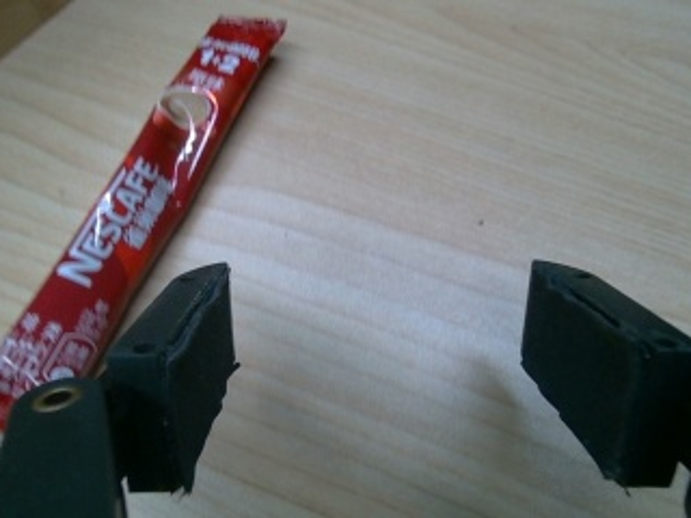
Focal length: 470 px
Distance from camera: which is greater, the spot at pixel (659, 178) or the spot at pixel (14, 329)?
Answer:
the spot at pixel (659, 178)
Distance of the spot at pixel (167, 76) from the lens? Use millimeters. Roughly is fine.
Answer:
around 172 millimeters
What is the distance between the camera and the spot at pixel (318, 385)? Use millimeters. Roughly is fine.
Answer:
around 115 millimeters
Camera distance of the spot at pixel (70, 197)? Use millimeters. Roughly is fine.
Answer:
around 145 millimeters
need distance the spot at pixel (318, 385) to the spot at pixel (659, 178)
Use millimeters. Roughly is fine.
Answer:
around 121 millimeters
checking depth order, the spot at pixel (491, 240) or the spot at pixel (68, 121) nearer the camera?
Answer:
the spot at pixel (491, 240)
